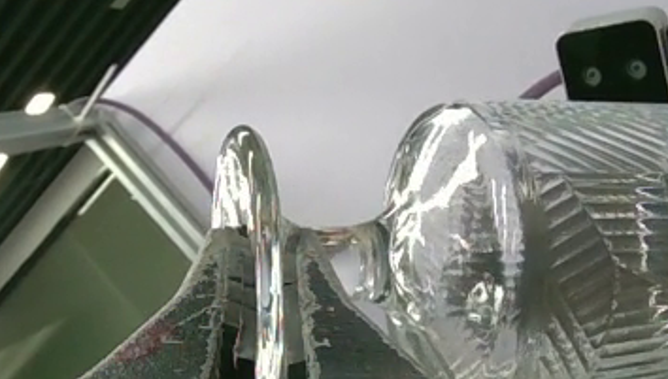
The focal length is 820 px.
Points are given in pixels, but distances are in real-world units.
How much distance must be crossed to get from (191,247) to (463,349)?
2.423 ft

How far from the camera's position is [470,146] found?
0.16 metres

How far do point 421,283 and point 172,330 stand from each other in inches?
2.62

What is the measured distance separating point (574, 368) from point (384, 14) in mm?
675

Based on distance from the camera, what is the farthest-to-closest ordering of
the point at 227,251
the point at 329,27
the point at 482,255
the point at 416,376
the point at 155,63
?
the point at 155,63
the point at 329,27
the point at 482,255
the point at 227,251
the point at 416,376

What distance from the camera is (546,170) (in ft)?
0.48

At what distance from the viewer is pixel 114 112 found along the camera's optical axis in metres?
0.89

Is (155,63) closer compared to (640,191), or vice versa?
(640,191)

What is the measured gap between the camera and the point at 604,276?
0.14 metres

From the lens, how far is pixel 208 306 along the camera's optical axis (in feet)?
0.34

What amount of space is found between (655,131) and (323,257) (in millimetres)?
74

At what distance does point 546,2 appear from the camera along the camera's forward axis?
74.2 centimetres

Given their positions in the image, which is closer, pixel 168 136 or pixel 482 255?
pixel 482 255

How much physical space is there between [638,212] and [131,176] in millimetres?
773

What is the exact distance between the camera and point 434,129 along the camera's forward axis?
0.542 feet

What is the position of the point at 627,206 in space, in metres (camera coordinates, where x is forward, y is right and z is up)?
(0.146, 0.051, -0.003)

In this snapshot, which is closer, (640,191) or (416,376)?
(416,376)

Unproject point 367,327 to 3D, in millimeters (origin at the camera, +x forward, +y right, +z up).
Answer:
(99, 4, -16)

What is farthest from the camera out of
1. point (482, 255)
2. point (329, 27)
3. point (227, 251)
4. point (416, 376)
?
point (329, 27)

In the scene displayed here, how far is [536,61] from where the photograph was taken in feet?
2.47

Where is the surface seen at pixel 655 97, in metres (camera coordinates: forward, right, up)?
(0.339, 0.132, 0.038)

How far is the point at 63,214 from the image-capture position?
156.71 inches
